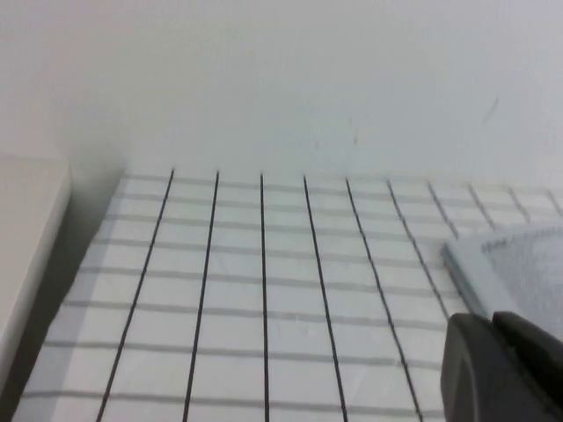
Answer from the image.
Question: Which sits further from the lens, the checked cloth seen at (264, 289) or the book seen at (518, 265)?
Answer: book

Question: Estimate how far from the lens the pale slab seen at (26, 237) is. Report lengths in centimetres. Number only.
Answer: 46.5

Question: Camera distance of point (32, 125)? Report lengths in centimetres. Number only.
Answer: 55.9

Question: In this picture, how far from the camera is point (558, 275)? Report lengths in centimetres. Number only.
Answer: 50.3

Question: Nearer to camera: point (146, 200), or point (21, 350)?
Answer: point (21, 350)

